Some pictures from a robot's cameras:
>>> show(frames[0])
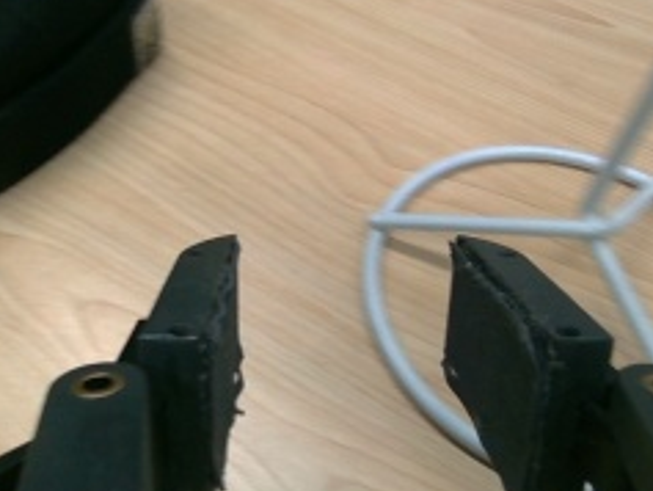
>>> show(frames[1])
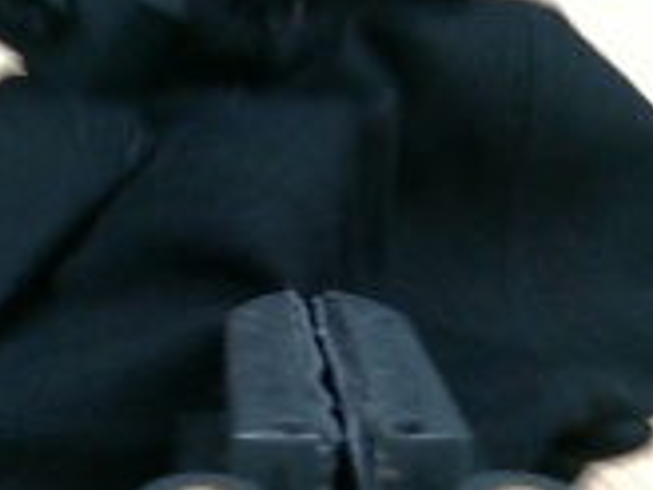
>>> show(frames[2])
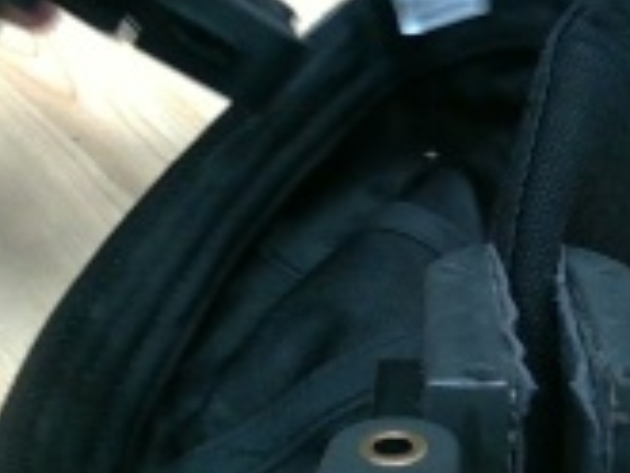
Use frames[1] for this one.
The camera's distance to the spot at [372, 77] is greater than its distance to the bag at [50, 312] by 4.7 centimeters.
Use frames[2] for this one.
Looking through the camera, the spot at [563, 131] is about 11.4 centimeters away.
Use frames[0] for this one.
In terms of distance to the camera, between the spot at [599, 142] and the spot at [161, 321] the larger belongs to the spot at [599, 142].
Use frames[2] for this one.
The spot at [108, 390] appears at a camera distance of 19.1 centimeters.
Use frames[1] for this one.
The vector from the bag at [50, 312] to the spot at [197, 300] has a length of 2.1 centimeters.
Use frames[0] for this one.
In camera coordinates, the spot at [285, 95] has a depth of 26.4 centimeters.
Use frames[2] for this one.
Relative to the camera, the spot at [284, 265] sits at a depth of 22.3 centimeters.
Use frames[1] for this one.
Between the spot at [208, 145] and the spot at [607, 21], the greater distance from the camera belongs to the spot at [607, 21].
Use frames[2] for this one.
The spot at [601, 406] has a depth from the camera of 7.4 centimeters.
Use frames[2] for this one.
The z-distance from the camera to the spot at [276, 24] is 20.9 centimeters.
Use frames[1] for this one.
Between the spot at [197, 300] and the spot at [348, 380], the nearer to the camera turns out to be the spot at [348, 380].
